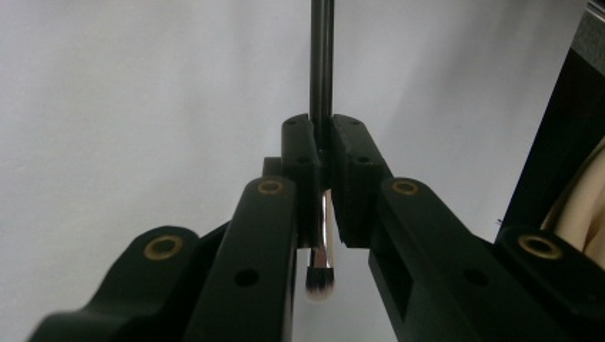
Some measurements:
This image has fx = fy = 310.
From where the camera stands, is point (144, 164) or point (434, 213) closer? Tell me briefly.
That would be point (434, 213).
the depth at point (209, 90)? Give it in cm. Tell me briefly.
Approximately 15.8 cm.
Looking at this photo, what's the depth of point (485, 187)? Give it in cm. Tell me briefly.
17.8 cm, roughly.
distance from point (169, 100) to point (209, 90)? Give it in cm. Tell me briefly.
2.0 cm
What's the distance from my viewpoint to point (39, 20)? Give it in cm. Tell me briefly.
It's roughly 14.8 cm from the lens.
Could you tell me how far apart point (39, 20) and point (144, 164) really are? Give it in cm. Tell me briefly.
They're about 8.6 cm apart.
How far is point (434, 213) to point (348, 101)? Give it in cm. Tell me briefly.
Estimated: 11.3 cm.
